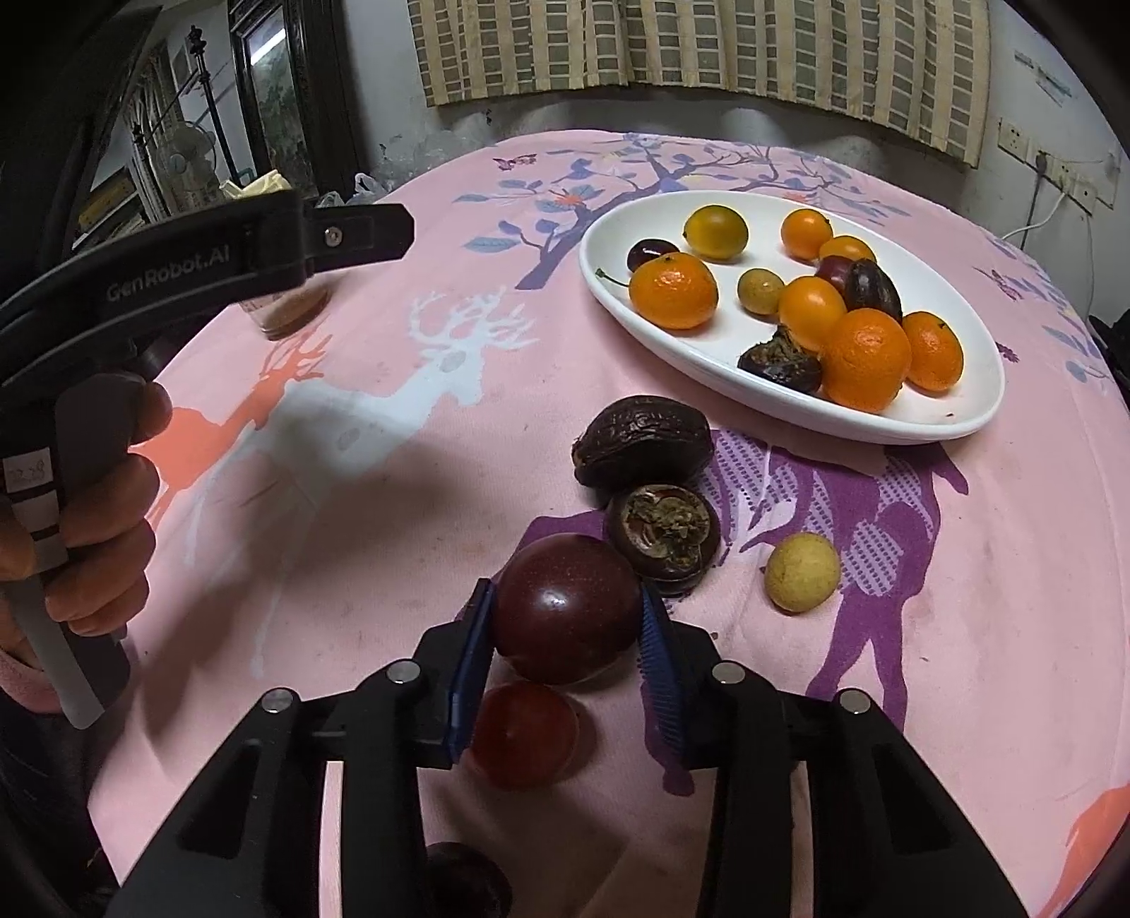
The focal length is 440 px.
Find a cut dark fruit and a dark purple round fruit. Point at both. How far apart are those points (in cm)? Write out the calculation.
Cut dark fruit: pixel (664, 537), depth ≈ 12.6 cm
Dark purple round fruit: pixel (566, 608), depth ≈ 10.0 cm
Offset in the image plane ≈ 3.2 cm
Depth offset = 12.6 - 10.0 = 2.6 cm
Distance = sqrt(offset in the image plane^2 + depth offset^2) = sqrt(3.2^2 + 2.6^2) = 4.1 cm
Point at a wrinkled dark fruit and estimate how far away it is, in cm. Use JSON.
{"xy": [643, 442], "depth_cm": 12.9}
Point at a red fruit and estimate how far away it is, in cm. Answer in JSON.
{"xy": [523, 735], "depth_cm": 9.2}
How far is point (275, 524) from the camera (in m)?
0.166
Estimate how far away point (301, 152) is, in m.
0.993
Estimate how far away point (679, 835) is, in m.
0.088
